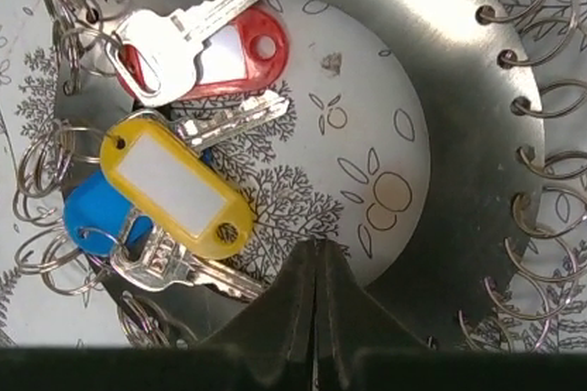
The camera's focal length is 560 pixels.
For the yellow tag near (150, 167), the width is 2.2cm.
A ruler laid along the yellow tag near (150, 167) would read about 5.0cm.
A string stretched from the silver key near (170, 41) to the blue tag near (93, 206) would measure 5.2cm.
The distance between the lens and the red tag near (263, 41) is 14.9cm.
